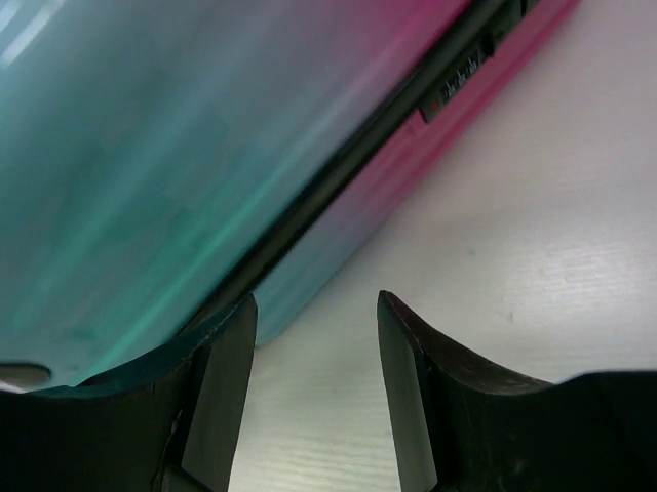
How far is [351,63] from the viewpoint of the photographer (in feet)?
0.505

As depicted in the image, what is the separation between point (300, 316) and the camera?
29.1 cm

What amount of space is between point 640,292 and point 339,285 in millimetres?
175

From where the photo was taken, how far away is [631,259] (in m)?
0.221

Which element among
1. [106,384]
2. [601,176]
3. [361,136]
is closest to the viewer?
[106,384]

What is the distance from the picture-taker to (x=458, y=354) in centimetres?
8.8

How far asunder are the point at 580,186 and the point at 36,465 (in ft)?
0.892

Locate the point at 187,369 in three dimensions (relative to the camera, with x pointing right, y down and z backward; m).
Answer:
(-0.029, 0.024, -0.082)

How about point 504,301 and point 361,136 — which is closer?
point 361,136

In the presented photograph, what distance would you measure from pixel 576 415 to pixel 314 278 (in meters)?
0.230

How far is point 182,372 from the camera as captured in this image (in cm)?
7.9

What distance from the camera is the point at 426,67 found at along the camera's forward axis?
0.595 ft

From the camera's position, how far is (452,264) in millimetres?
258

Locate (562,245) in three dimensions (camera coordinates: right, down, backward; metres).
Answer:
(0.135, -0.002, -0.236)

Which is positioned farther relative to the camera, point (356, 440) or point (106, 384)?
point (356, 440)

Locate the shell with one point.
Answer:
[205, 123]

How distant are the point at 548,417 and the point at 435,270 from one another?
0.226 m

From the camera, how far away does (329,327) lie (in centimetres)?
28.1
